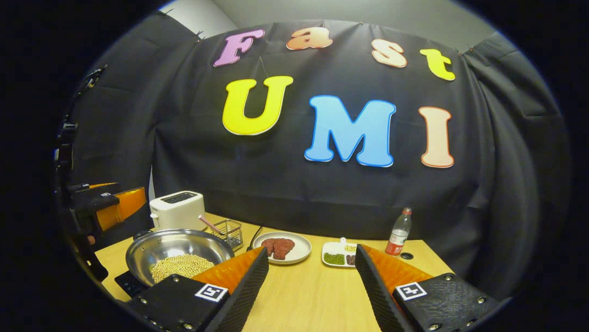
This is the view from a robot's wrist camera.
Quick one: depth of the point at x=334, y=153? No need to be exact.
64 cm
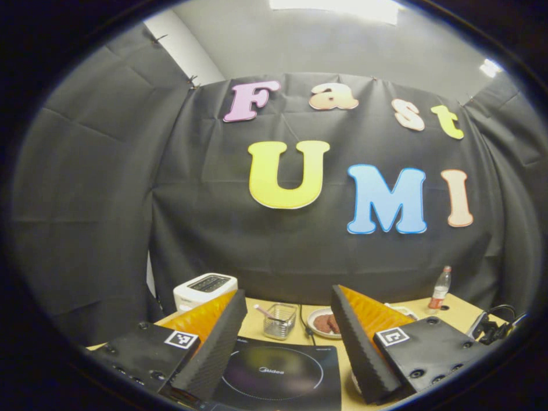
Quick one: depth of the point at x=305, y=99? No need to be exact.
83 cm
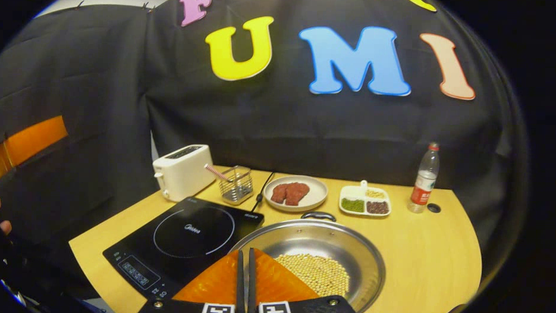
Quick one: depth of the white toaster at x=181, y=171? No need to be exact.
53 cm
